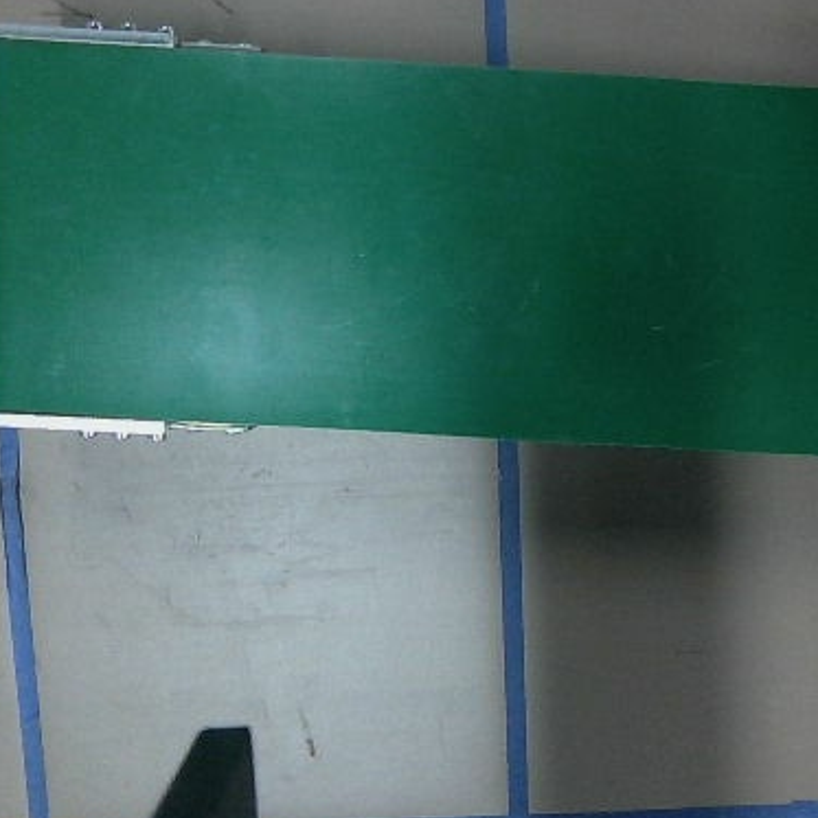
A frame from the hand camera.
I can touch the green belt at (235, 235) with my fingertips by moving 11.1 centimeters to the left, 8.9 centimeters up and 26.3 centimeters forward.
